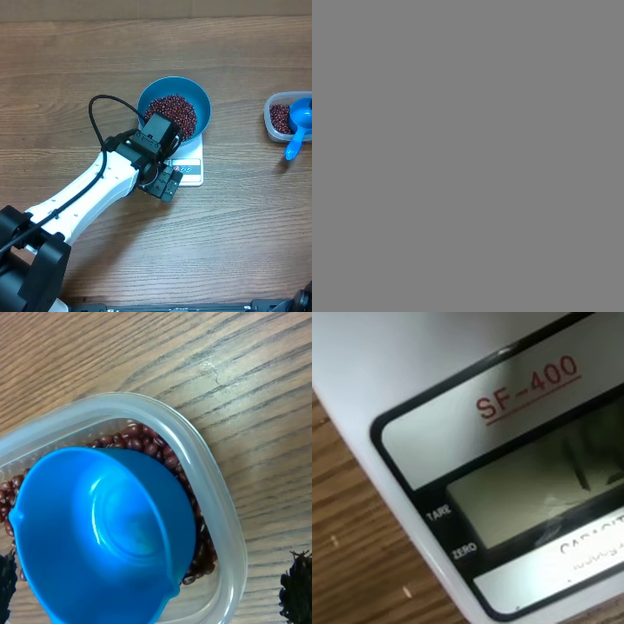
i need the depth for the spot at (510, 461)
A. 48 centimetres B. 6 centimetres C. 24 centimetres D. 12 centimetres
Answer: D
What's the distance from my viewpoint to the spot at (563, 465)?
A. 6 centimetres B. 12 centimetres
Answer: B
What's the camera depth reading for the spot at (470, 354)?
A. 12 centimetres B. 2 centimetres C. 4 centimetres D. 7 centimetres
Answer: A
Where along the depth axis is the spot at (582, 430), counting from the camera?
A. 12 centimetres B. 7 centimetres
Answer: A
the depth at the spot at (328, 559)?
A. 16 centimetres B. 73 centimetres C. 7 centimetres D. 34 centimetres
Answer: A
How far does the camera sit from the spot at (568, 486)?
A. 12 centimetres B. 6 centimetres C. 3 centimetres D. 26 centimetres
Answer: A
